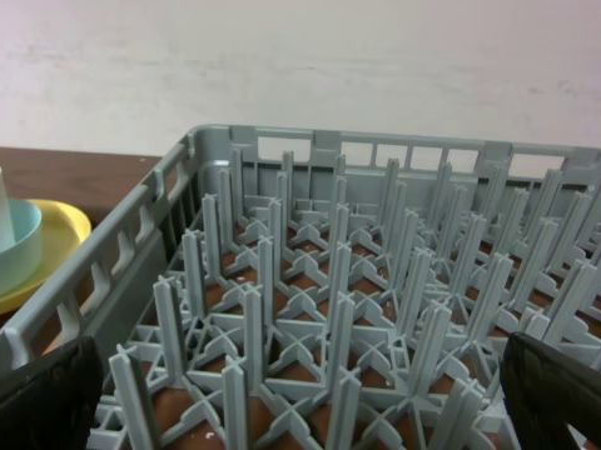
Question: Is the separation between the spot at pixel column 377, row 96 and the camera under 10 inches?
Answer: No.

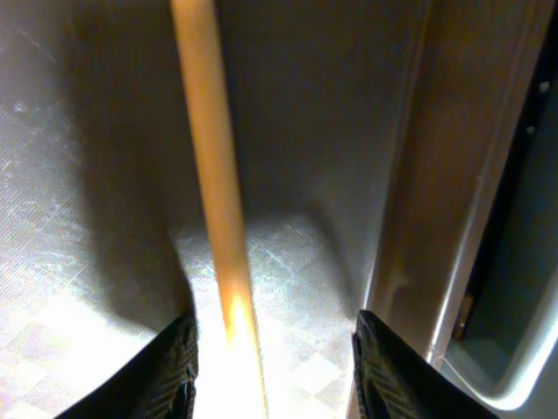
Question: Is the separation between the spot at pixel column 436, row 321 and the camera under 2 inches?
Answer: No.

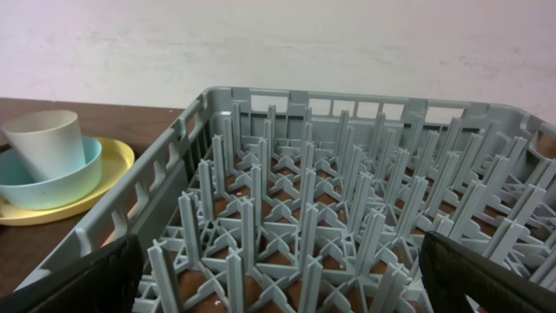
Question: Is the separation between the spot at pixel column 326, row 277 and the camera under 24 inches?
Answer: Yes.

